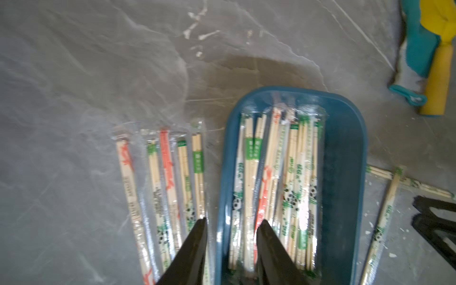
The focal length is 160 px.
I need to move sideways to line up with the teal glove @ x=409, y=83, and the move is 29.2 centimeters right.
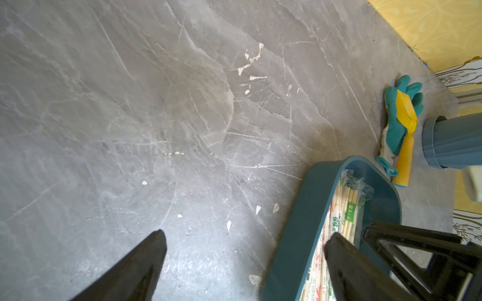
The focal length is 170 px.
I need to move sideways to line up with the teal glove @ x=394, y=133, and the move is 32.2 centimeters right.
